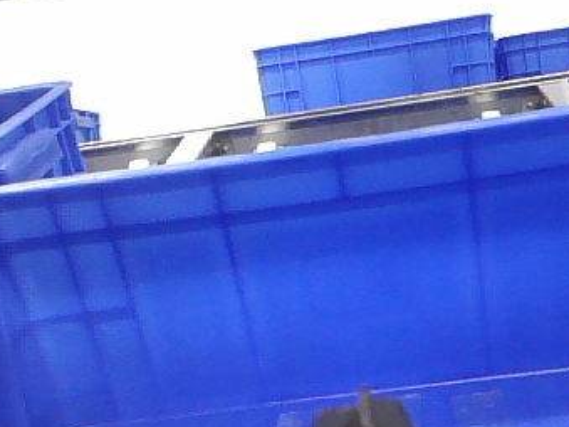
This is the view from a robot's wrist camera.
> Measure the straight-line distance from point 316,289 to point 544,293.
(A) 13.0 centimetres
(B) 28.5 centimetres
A
> Depth of point 339,143 from the viewer?
(A) 11.3 centimetres
(B) 22.4 centimetres
(C) 44.6 centimetres
C
> How far do you reckon point 339,143 is from point 495,125?
(A) 15.3 centimetres
(B) 28.0 centimetres
(C) 8.4 centimetres
C
> how about point 544,293, is it farther than 70 centimetres from the camera
(A) No
(B) Yes
A
> I'd like the distance from the camera to point 125,288.
(A) 48.2 centimetres
(B) 25.8 centimetres
A
